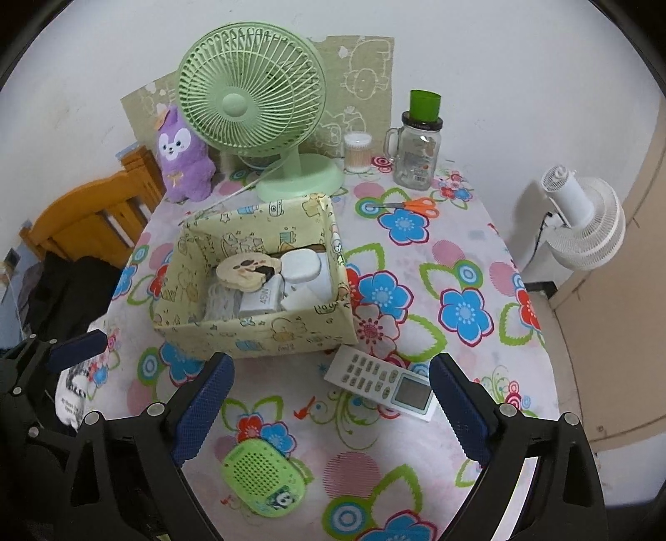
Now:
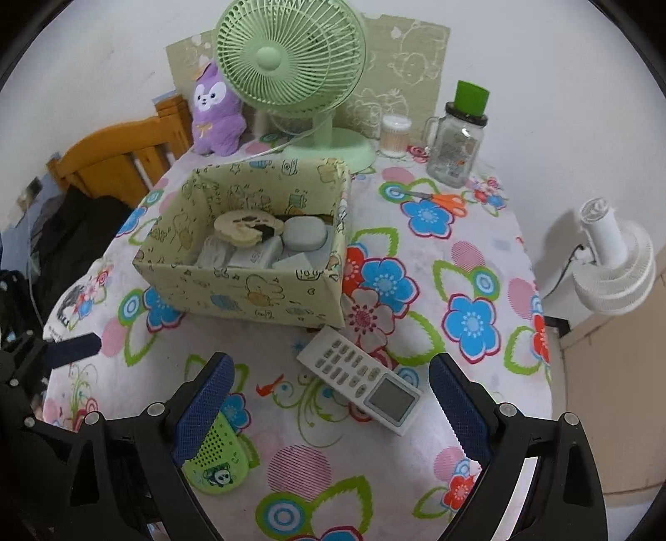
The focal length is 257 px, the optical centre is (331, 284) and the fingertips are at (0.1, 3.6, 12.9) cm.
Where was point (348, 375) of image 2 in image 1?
[372, 382]
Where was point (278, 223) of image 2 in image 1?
[275, 261]
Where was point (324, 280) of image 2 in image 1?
[340, 310]
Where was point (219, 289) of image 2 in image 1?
[245, 335]
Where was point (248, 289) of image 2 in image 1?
[273, 330]
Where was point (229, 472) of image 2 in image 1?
[290, 493]
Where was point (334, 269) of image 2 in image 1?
[346, 298]
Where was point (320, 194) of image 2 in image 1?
[307, 228]
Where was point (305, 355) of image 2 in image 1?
[331, 374]
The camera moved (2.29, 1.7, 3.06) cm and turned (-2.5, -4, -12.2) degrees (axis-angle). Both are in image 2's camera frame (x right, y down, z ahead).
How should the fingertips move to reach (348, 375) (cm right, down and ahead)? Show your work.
Match in image 1: (372, 382)
Lens distortion: small
Corrected for the turn = (372, 382) rotated by (2.5, 4, 12.2) degrees = (369, 379)
Shift in x = 369 - 348 = 21 px
Pixels from centre = 369 - 331 = 38 px
Depth = (focal length * move right - pixels from centre * move ahead) / shift = (257 * 2.29 - 38 * 3.06) / 21 = (588.53 - 116.28) / 21 = 472.25 / 21 = 22.5 cm
Right of the camera ≈ 1.6 cm
Down from the camera ≈ 8.3 cm
Offset = (right, down, depth) - fingertips = (1.6, 8.3, 22.5) - (0.1, 3.6, 12.9) = (1.5, 4.7, 9.6) cm
Between the fingers? no
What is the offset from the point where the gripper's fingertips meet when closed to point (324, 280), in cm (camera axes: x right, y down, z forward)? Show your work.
Match in image 1: (340, 310)
Lens distortion: small
Corrected for the turn = (340, 310) rotated by (2.5, 4, 12.2) degrees = (353, 302)
Shift in x = 353 - 324 = 29 px
Pixels from centre = 353 - 331 = 22 px
Depth = (focal length * move right - pixels from centre * move ahead) / shift = (257 * 2.29 - 22 * 3.06) / 29 = (588.53 - 67.32) / 29 = 521.21 / 29 = 18.0 cm
Right of the camera = (x - centre x) * depth / focal length = (324 - 331) * 18.0 / 257 = -0.5 cm
Down from the camera = (y - centre y) * depth / focal length = (280 - 284) * 18.0 / 257 = -0.3 cm
Offset = (right, down, depth) - fingertips = (-0.5, -0.3, 18.0) - (0.1, 3.6, 12.9) = (-0.6, -3.9, 5.1) cm
Between the fingers? no
